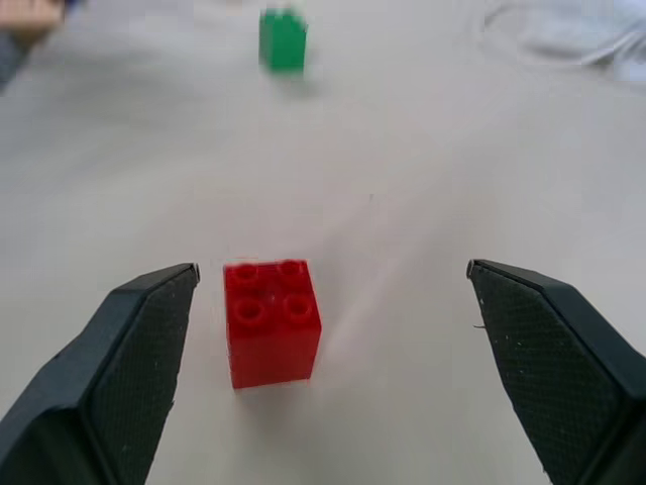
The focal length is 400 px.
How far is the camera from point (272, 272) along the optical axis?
0.490 ft

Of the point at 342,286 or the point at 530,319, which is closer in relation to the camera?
the point at 530,319

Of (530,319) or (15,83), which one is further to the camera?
(15,83)

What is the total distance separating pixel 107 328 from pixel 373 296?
0.441 feet

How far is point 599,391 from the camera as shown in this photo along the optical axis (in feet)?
0.197

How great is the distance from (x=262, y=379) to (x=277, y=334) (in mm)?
29

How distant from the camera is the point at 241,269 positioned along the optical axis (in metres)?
0.147

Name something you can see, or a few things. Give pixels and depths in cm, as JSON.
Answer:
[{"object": "red cube", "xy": [270, 319], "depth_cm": 13.5}]

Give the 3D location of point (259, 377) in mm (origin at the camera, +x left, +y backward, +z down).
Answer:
(21, -148, 51)

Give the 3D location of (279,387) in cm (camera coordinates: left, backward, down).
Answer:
(1.5, -15.3, 5.7)

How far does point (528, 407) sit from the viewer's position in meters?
0.077

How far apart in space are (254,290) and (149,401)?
0.073m

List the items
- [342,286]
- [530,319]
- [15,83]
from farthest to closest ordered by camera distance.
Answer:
[15,83], [342,286], [530,319]

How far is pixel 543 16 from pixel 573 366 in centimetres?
52.1

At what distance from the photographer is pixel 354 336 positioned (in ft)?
0.557

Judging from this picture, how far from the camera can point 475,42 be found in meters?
0.443

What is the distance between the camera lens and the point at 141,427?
0.221ft

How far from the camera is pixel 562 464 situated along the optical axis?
6.7 centimetres
